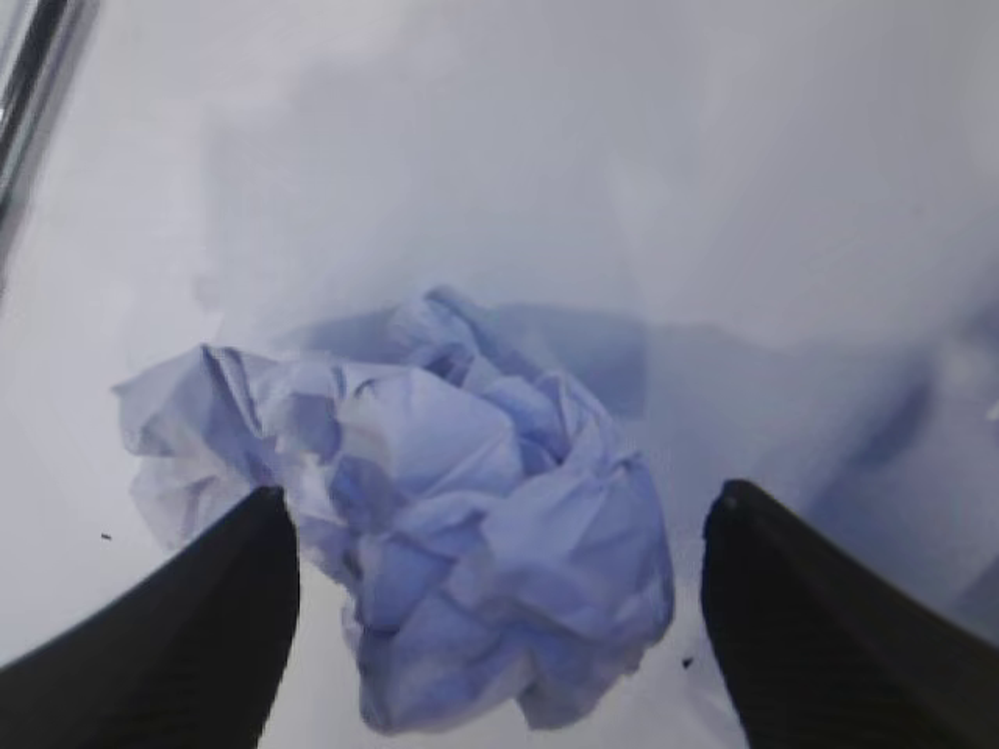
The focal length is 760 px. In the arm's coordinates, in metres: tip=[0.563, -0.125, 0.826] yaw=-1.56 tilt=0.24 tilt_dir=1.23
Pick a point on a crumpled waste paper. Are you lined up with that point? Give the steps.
Crumpled waste paper: at (470, 515)
Going straight down, the gripper lands at: (495, 505)
Offset right in the image ≈ 0.002 m
Offset up in the image ≈ 0.012 m
Image right, in the arm's axes = (cos(yaw), sin(yaw)) = (cos(-1.56), sin(-1.56)) = (0.011, -1.000)
Image up, in the arm's axes = (-sin(yaw), cos(yaw)) = (1.000, 0.011)
Move = offset right · image right + offset up · image up = 0.002 · (0.011, -1.000) + 0.012 · (1.000, 0.011) = (0.012, -0.002) m
Target = tip + move = (0.563, -0.125) + (0.012, -0.002) = (0.575, -0.127) m
Distance to move = √(0.012² + (-0.002)²) = 0.012 m
Lined up (within 0.02 m)? 0.012 < 0.02, so yes
